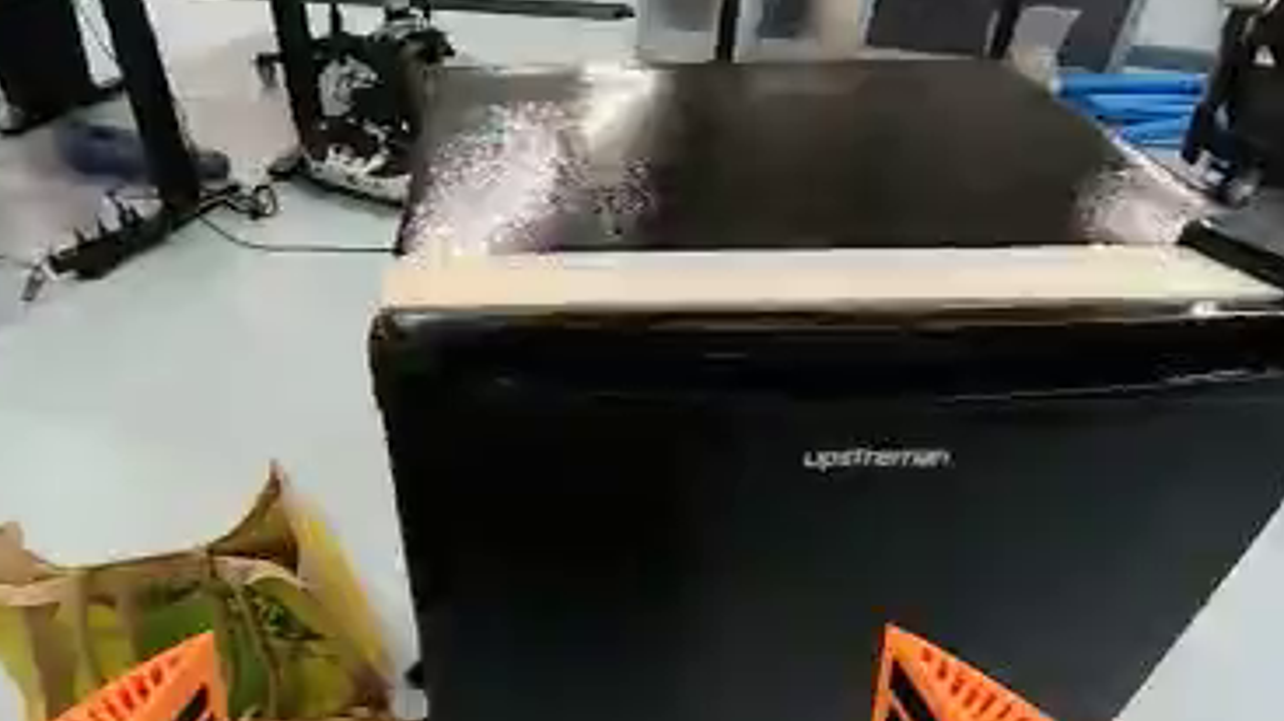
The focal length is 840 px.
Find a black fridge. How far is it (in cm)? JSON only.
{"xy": [683, 652], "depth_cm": 48.0}
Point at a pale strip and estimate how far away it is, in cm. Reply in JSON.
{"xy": [841, 281], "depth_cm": 38.9}
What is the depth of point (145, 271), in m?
2.06
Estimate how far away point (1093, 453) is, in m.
0.39
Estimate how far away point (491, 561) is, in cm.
42.8
